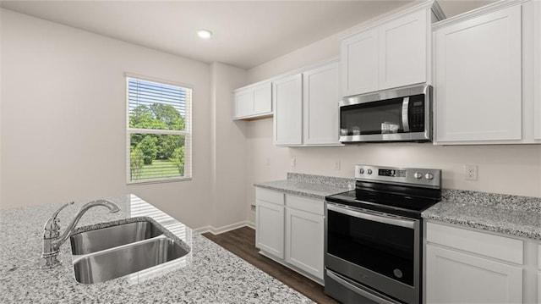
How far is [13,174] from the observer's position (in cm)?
252

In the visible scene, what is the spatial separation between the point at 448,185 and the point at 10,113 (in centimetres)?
424

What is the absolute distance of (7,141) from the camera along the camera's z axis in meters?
2.49

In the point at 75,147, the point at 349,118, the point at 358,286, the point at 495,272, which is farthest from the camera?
the point at 75,147

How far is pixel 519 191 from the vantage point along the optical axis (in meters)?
1.80

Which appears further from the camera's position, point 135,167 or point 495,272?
point 135,167

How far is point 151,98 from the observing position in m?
3.51

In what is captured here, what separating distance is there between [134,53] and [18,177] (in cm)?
192

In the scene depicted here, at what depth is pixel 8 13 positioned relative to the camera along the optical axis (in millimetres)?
2492

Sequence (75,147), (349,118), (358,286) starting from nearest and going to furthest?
(358,286) → (349,118) → (75,147)

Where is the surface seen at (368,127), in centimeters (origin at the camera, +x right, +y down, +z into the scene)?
(89, -22, 223)

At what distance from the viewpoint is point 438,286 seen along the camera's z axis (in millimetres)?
1640

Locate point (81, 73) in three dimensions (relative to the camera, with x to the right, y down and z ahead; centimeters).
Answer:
(-223, -93, 290)

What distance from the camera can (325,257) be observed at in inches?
88.7

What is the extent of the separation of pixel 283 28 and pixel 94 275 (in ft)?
9.28

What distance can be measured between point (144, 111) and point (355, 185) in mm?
2949

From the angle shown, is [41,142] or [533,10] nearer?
[533,10]

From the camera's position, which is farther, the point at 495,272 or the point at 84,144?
the point at 84,144

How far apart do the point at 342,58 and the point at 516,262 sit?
197 cm

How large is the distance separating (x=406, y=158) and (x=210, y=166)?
2871 millimetres

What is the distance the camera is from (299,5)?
2424 millimetres

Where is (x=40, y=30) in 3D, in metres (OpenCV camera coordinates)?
(-2.49, -1.32, 2.66)

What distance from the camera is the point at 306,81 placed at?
285 cm
